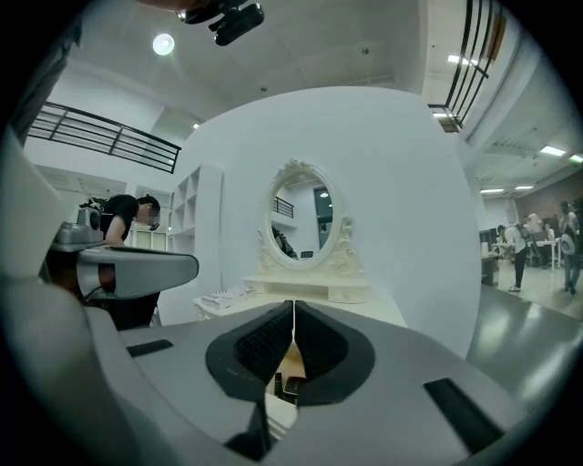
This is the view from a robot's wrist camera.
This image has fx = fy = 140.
Operator: Figure out whether the spot at pixel column 302, row 245 or the spot at pixel column 183, row 227 is nearer the camera.
A. the spot at pixel column 183, row 227
B. the spot at pixel column 302, row 245
Robot: B
Operator: Looking at this photo, would you say the spot at pixel column 275, row 135 is nearer to the camera than the spot at pixel column 334, row 288?
A. No
B. Yes
Robot: A
Operator: how far away is the spot at pixel column 398, row 290 from the camera in this shot
A. 1417 mm
B. 354 mm
C. 562 mm
D. 892 mm
Robot: C
Operator: Along the viewing direction, how far away is the spot at pixel column 347, row 246?
A. 1104 mm
B. 687 mm
Robot: B
Operator: Report the depth value at the spot at pixel column 170, row 206.
A. 439 mm
B. 802 mm
C. 240 mm
D. 1464 mm
Robot: D
Operator: The spot at pixel column 334, row 288 from the spot at pixel column 398, row 290, distance?
A. 339 mm
B. 487 mm
Robot: A
